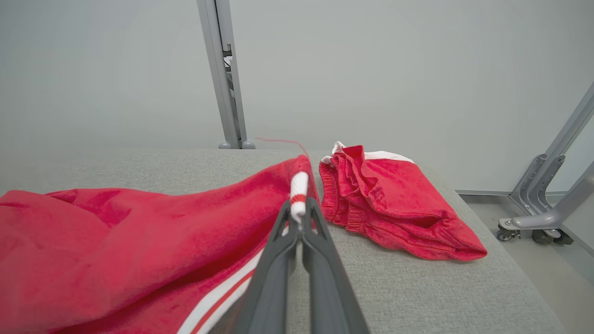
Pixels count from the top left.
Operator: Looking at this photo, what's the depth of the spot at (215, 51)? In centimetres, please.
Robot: 56.3
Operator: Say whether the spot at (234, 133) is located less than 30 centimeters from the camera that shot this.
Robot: no
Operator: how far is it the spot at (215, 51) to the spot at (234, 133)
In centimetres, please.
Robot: 22.3
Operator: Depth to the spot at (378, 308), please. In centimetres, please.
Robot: 18.3
